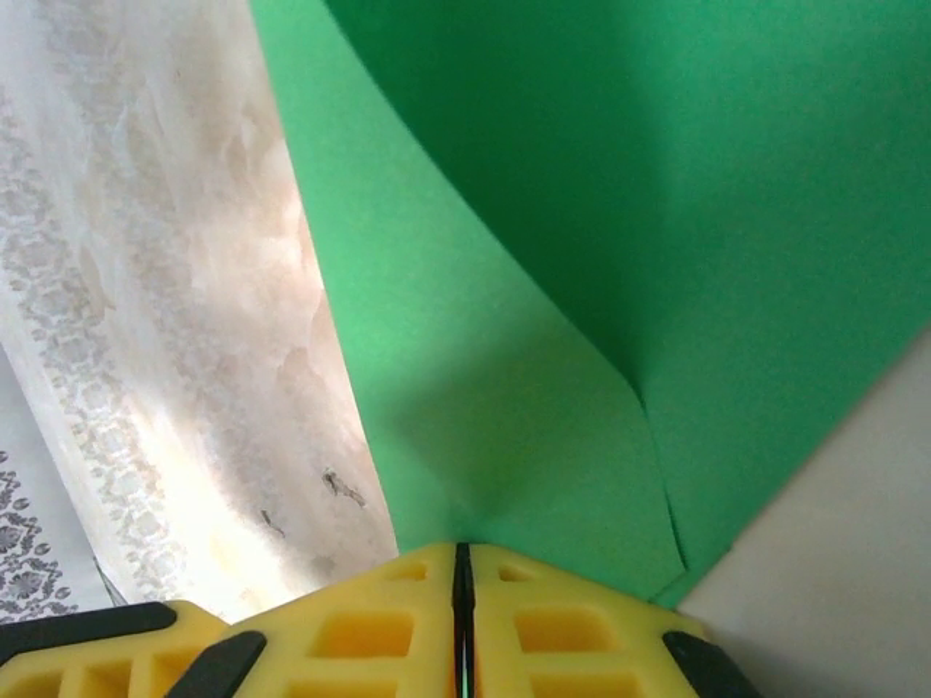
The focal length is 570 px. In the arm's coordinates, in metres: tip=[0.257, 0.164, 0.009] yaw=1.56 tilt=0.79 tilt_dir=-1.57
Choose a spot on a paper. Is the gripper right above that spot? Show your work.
Paper: at (611, 262)
Where the gripper would land: (477, 565)
Offset right in the image ≈ 0.018 m
Offset up in the image ≈ 0.055 m
Image right, in the arm's axes = (cos(yaw), sin(yaw)) = (cos(1.56), sin(1.56)) = (0.011, 1.000)
Image up, in the arm's axes = (-sin(yaw), cos(yaw)) = (-1.000, 0.011)
Move = offset right × image right + offset up × image up = 0.018 × (0.011, 1.000) + 0.055 × (-1.000, 0.011) = (-0.055, 0.019) m
New position = tip + move = (0.257, 0.164) + (-0.055, 0.019) = (0.202, 0.183) m
Distance to move = √((-0.055)² + 0.019²) = 0.058 m
Lined up (within 0.02 m)? 0.058 ≥ 0.02, so no
